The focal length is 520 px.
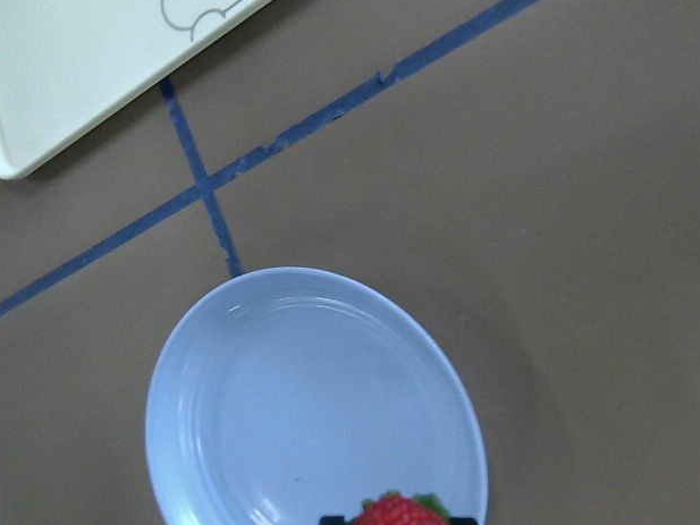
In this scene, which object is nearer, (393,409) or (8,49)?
(393,409)

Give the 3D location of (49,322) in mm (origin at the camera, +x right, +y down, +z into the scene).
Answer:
(-222, 44, 389)

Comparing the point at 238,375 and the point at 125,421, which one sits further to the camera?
the point at 125,421

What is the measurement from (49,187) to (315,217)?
8.67 inches

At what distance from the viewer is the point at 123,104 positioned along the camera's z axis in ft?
1.151

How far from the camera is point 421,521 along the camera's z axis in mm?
143

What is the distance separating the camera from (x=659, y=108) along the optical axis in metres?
0.236

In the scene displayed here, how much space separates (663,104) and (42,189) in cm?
40.1

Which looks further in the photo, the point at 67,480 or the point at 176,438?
the point at 67,480

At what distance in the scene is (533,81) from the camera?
25.7cm

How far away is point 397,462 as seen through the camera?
0.280 meters

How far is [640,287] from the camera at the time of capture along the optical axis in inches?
9.45

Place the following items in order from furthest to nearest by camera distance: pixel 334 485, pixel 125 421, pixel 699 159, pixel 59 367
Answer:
pixel 59 367 > pixel 125 421 > pixel 334 485 > pixel 699 159

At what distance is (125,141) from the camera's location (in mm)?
358

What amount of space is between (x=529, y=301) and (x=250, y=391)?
17.0cm

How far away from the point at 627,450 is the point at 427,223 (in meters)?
0.144

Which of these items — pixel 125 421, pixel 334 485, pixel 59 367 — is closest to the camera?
pixel 334 485

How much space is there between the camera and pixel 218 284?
1.084ft

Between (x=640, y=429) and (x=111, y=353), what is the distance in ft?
1.066

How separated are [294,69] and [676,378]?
255 mm

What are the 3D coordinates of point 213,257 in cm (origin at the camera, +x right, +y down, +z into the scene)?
(-8.6, -0.3, 33.1)

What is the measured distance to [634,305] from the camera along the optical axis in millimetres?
241

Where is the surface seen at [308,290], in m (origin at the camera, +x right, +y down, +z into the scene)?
(-0.023, 0.016, 0.289)
